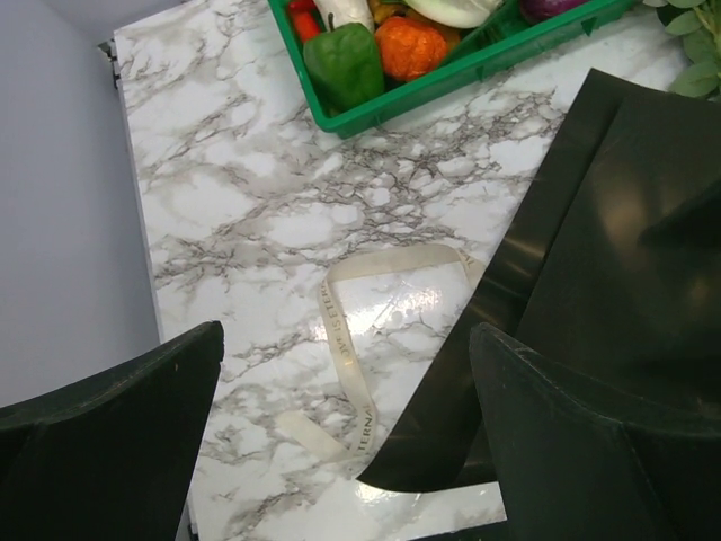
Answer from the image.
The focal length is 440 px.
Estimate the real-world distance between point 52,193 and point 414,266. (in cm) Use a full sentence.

As the crow flies, point 52,193 to point 414,266 is 39.8 cm.

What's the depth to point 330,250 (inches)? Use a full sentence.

The camera sees point 330,250 at a depth of 19.9 in.

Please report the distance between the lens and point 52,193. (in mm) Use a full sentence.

Seen from the camera, point 52,193 lies at a depth of 469 mm.

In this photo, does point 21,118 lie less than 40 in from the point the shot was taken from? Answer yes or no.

yes

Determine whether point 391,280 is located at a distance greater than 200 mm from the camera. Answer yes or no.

yes

